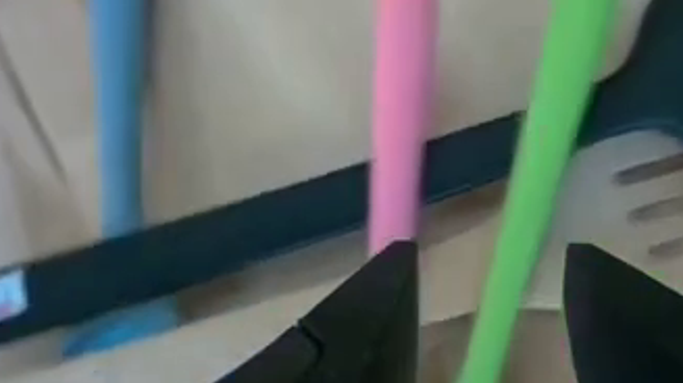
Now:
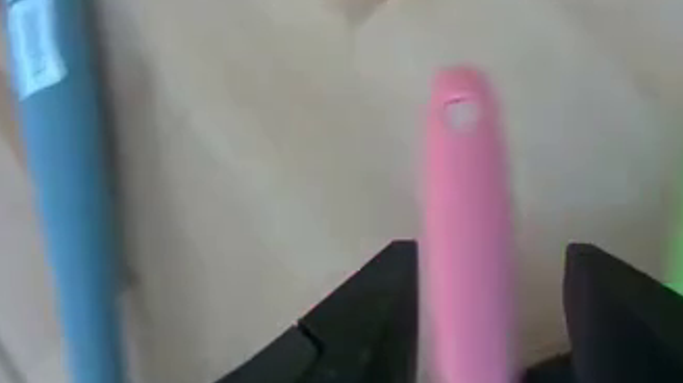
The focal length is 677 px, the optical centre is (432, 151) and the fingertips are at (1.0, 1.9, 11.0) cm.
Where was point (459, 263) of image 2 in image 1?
[397, 48]
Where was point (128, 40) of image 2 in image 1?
out of view
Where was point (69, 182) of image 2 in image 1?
[119, 5]
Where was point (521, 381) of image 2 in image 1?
[425, 147]
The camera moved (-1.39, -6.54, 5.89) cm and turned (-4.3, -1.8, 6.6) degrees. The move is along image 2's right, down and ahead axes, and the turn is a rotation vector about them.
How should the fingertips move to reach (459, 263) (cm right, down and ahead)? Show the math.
Same point in image 1: (397, 48)
Lens distortion: small
With the camera's turn undone = (397, 48) rotated by (4.3, 1.8, -6.6) degrees = (403, -1)
Parallax in y = -1 - 263 = -264 px
Pixels from centre = -1 - 151 = -152 px
Depth = (focal length * move down - pixels from centre * move ahead) / parallax = (677 * (-6.54) - (-152) * 5.89) / (-264) = (-4427.58 - (-895.28)) / (-264) = -3532.3 / (-264) = 13.4 cm
Right of the camera = (x - centre x) * depth / focal length = (459 - 432) * 13.4 / 677 = 0.5 cm
Down from the camera = (y - centre y) * depth / focal length = (263 - 151) * 13.4 / 677 = 2.2 cm
Offset = (right, down, depth) - fingertips = (0.5, 2.2, 13.4) - (1.0, 1.9, 11.0) = (-0.5, 0.3, 2.4) cm
If I closed now, would that point be between the fingertips? no
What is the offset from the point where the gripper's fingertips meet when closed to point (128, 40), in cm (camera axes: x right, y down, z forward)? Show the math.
Same point in image 1: out of view, so can't triangulate
Depth by eye ~ 19.1 cm
Right of the camera = (x - centre x) * depth / focal length = (128 - 432) * 19.1 / 677 = -8.6 cm
Down from the camera = (y - centre y) * depth / focal length = (40 - 151) * 19.1 / 677 = -3.1 cm
Offset = (right, down, depth) - fingertips = (-8.6, -3.1, 19.1) - (1.0, 1.9, 11.0) = (-9.6, -5.0, 8.1) cm
If I closed now, would that point be between the fingertips? no
